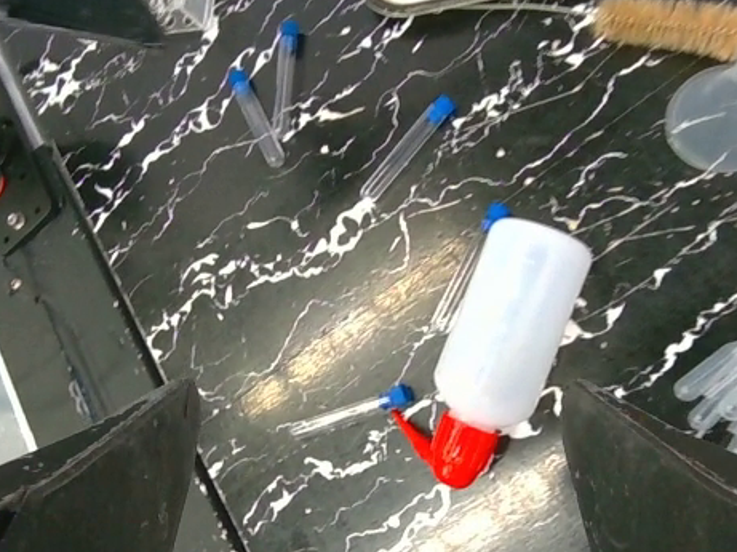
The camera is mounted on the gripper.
Question: Which way would you flick the bottle at (513, 325), left or right from the camera's view, to widen its gap to the brush at (675, 26)?
Answer: left

Question: If the picture loses rows of pixels from its bottom, does the bottle at (513, 325) outlast the funnel at (726, 117)?
Answer: no

Question: To centre the brush at (675, 26) in the photo, should the brush at (675, 26) be slid left or right, as seen from the camera?
Answer: left

Question: Suppose the image is cut down the middle and the two halves trade places. Would the funnel at (726, 117) then sit in the left-hand half?
Answer: yes

Question: If I nudge the bottle at (513, 325) away from the funnel at (726, 117), which way does it travel in the photo, right or left?
Answer: left

